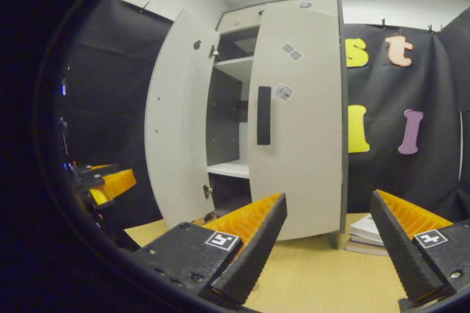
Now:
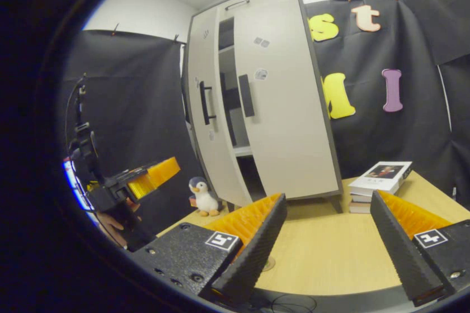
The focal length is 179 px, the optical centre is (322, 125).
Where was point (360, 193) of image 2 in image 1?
[360, 234]
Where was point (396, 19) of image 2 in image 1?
[429, 56]
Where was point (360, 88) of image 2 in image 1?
[378, 125]
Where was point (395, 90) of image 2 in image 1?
[413, 133]
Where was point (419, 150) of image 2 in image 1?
[424, 193]
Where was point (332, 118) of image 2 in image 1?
[348, 150]
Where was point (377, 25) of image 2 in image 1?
[408, 60]
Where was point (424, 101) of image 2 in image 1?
[440, 146]
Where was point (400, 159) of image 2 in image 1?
hidden
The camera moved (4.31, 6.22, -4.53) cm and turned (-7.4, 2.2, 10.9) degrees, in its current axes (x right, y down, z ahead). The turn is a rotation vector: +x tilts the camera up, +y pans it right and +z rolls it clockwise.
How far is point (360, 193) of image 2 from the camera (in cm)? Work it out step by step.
Match in image 1: (360, 234)
Lens distortion: too large to triangulate
Estimated depth ≈ 68.0 cm
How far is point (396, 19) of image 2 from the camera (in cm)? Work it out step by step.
Match in image 1: (429, 56)
Lens distortion: too large to triangulate
Estimated depth ≈ 94.9 cm
